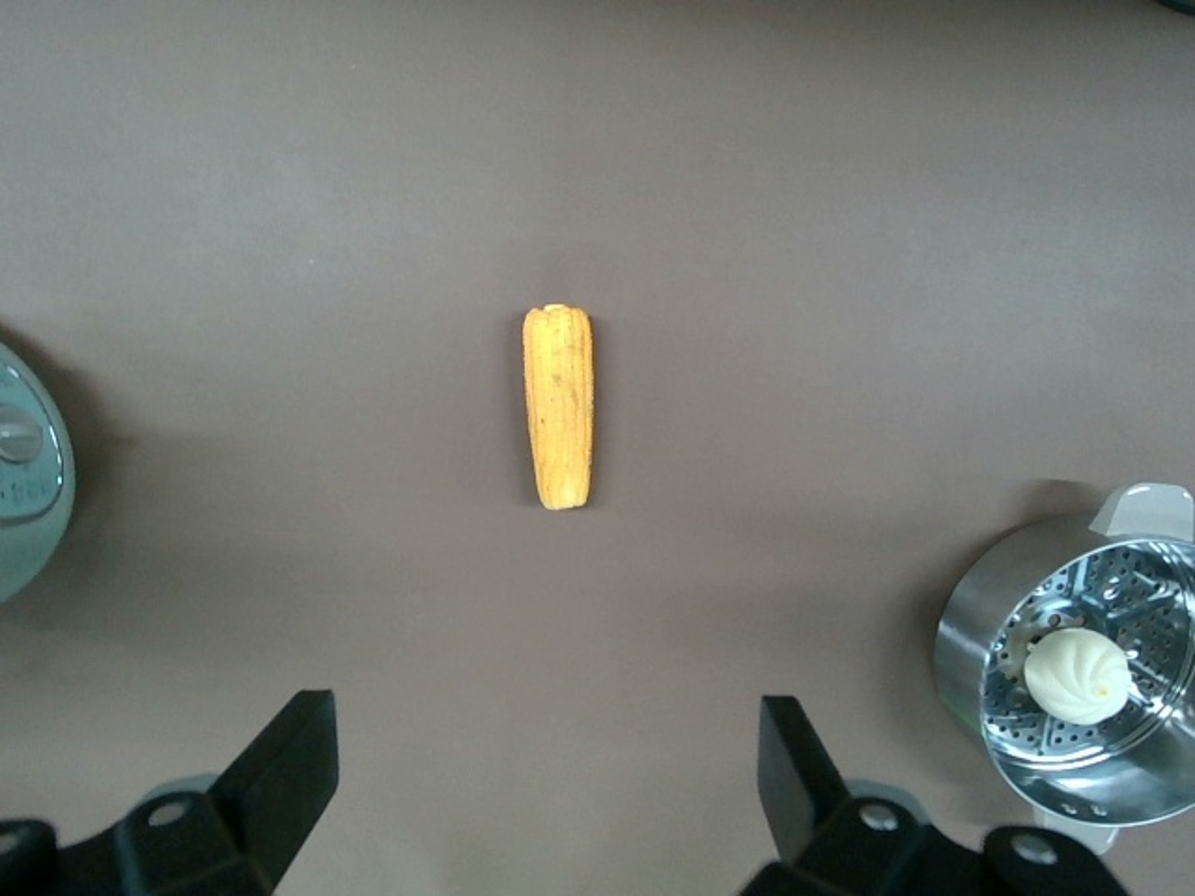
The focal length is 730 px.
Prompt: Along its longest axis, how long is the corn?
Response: 0.153 metres

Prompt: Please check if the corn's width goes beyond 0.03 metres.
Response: yes

